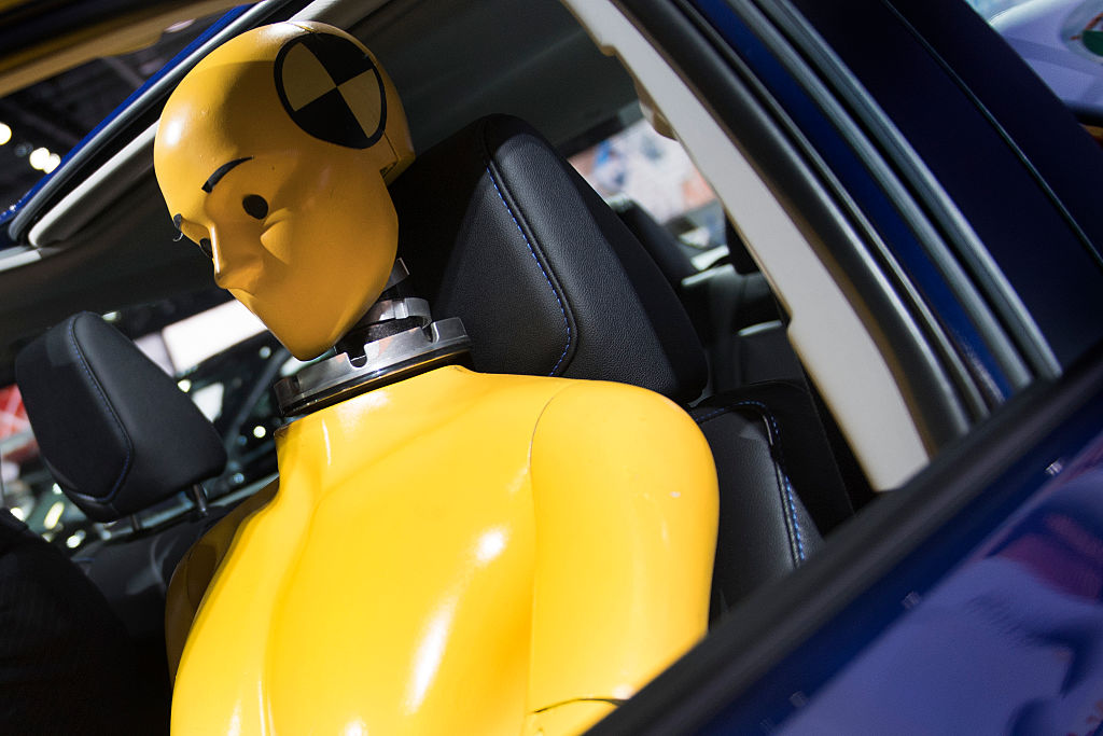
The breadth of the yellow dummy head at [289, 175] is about 17 cm.
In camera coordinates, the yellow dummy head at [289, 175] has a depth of 69 cm.
